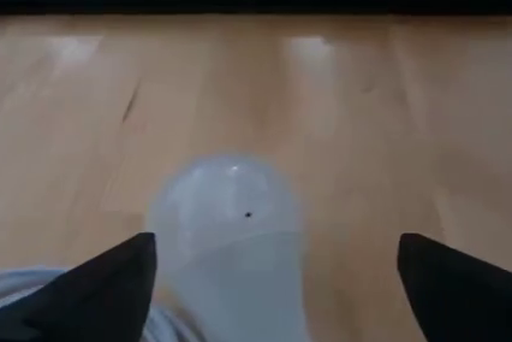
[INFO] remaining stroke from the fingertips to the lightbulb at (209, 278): 0.9 in
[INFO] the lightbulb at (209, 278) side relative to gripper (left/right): Left
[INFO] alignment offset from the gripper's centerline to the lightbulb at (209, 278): Left 0.8 in, down 1.0 in
